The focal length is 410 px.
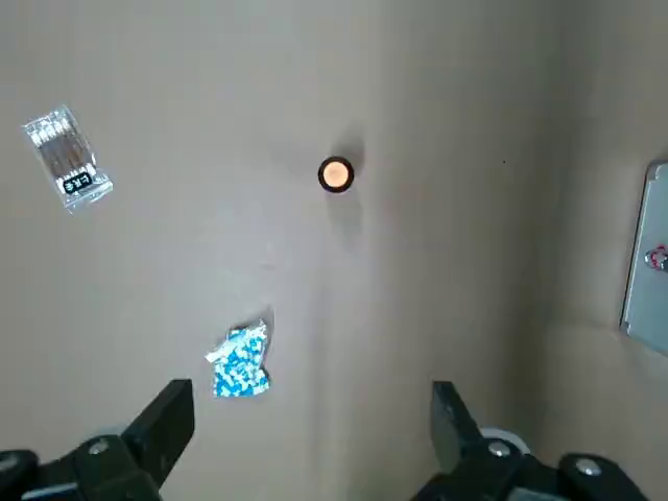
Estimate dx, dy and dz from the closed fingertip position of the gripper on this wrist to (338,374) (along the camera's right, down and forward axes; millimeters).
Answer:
(13, 129, 462)

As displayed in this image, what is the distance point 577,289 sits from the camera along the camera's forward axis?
59.4 cm

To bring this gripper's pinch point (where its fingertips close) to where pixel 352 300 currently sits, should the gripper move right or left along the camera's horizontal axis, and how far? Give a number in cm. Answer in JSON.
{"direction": "right", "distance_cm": 3.2}

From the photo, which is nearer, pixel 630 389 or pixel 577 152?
pixel 577 152

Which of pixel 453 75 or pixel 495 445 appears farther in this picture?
pixel 453 75

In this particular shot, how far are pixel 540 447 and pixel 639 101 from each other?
531 millimetres

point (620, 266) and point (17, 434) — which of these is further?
point (17, 434)

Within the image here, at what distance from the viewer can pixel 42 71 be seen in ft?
1.772

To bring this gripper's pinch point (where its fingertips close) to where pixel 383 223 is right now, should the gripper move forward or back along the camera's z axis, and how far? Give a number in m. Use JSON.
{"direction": "forward", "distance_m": 0.421}

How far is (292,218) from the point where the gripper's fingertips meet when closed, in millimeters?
435

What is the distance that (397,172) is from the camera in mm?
564

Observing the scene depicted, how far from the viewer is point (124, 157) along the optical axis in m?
0.561

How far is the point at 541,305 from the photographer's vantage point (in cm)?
59.9

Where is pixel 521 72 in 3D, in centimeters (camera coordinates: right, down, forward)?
(25.0, -24.7, 54.0)

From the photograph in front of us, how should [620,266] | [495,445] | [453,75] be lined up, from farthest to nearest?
[620,266] > [453,75] > [495,445]

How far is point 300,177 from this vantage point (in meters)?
0.565

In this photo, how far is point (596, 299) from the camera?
0.596 m

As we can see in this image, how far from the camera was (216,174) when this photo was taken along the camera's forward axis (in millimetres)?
565

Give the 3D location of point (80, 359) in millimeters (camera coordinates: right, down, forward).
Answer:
(-390, 158, 615)

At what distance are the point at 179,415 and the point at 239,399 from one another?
53.3 cm

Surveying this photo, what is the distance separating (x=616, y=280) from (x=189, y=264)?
0.626 metres

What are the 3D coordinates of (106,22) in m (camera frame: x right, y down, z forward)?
(-0.302, -0.309, 0.529)

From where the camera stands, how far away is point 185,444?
0.133 metres

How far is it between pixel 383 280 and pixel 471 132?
0.239 meters

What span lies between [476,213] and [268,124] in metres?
0.315

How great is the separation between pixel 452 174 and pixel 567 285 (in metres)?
0.239

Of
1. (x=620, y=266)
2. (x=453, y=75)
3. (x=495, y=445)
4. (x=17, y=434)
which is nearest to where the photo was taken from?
(x=495, y=445)
